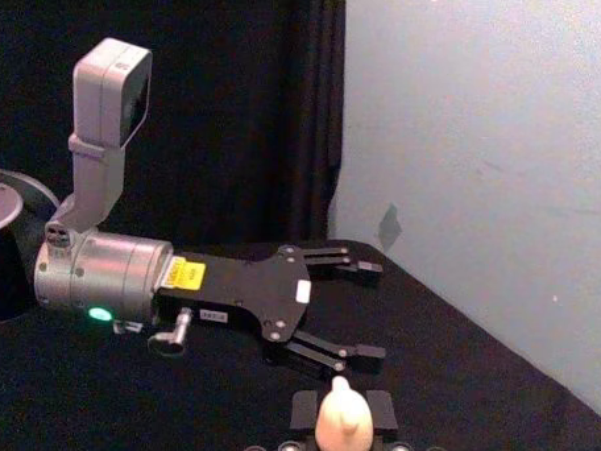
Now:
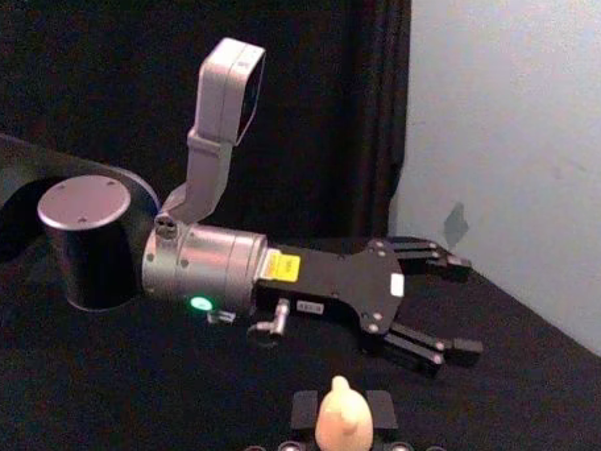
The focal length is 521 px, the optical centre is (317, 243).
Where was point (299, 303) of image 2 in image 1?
[202, 312]
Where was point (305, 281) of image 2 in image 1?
[208, 289]
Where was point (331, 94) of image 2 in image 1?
[267, 96]
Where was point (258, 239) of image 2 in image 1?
[160, 246]
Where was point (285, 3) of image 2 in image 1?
[217, 3]
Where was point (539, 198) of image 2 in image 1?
[464, 200]
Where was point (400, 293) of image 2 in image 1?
[305, 300]
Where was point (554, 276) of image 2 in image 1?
[479, 277]
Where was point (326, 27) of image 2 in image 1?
[260, 28]
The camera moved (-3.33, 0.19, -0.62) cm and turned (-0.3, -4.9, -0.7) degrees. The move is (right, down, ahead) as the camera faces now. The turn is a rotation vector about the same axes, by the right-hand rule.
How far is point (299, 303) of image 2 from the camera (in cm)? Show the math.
Same point in image 1: (202, 312)
Lens distortion: small
With the camera's turn undone = (202, 312) rotated by (0.3, 4.9, 0.7) degrees = (247, 307)
Shift in x = 247 - 299 = -52 px
Pixels from centre = 247 - 317 = -70 px
Depth = (focal length * move right - pixels from centre * move ahead) / shift = (521 * (-3.33) - (-70) * (-0.62)) / (-52) = (-1734.93 - 43.4) / (-52) = -1778.33 / (-52) = 34.2 cm
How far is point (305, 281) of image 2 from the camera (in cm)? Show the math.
Same point in image 1: (208, 289)
Lens distortion: small
With the camera's turn undone = (208, 289) rotated by (0.3, 4.9, 0.7) degrees = (253, 285)
Shift in x = 253 - 305 = -52 px
Pixels from centre = 253 - 317 = -64 px
Depth = (focal length * move right - pixels from centre * move ahead) / shift = (521 * (-3.33) - (-64) * (-0.62)) / (-52) = (-1734.93 - 39.68) / (-52) = -1774.61 / (-52) = 34.1 cm
